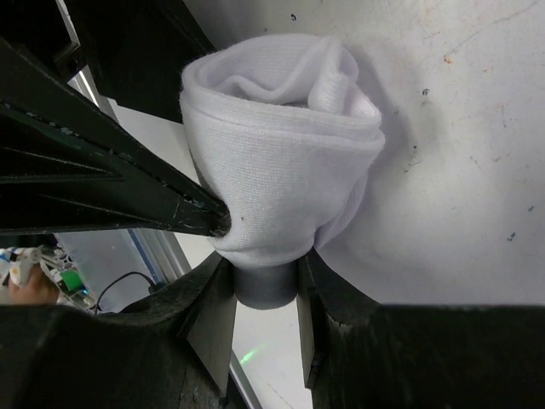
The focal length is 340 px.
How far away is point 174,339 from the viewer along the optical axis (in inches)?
2.23

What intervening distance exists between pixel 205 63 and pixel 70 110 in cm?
3.8

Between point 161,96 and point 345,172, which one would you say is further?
point 161,96

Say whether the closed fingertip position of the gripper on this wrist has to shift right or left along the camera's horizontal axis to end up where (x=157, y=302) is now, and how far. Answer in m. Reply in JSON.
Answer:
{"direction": "left", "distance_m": 0.023}

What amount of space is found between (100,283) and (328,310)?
576 millimetres

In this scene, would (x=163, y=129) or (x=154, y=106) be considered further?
(x=163, y=129)

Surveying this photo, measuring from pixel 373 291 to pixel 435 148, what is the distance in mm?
68

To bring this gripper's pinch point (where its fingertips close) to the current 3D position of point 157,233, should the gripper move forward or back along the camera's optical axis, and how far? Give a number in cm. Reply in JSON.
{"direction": "forward", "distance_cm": 12.5}

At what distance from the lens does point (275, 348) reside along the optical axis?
0.738 feet

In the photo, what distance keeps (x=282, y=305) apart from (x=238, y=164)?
0.062 meters

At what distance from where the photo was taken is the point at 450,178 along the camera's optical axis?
0.317 ft

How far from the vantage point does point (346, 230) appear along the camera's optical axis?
0.437 feet

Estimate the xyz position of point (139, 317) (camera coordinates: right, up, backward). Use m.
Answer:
(-0.027, -0.022, -0.064)

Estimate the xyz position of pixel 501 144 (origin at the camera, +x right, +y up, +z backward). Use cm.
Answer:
(5.6, 1.5, -8.4)

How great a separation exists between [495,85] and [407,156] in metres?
0.030

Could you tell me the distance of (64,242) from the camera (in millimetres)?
617

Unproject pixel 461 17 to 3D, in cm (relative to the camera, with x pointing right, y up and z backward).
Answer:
(4.3, 4.4, -7.8)

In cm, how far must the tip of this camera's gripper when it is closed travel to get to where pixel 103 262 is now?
39.2

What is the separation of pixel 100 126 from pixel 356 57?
0.241 feet

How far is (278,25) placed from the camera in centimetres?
11.3

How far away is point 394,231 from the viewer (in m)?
0.118

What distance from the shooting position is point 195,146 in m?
0.094

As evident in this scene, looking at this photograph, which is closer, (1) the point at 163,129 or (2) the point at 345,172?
(2) the point at 345,172

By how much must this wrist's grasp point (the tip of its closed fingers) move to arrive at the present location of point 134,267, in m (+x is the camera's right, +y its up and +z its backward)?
(-0.148, -0.050, -0.204)

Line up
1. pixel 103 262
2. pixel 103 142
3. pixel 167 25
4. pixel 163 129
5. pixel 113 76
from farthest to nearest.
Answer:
pixel 103 262, pixel 163 129, pixel 113 76, pixel 167 25, pixel 103 142

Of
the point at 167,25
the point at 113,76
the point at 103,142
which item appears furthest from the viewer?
the point at 113,76

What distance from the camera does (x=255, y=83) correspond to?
0.100 meters
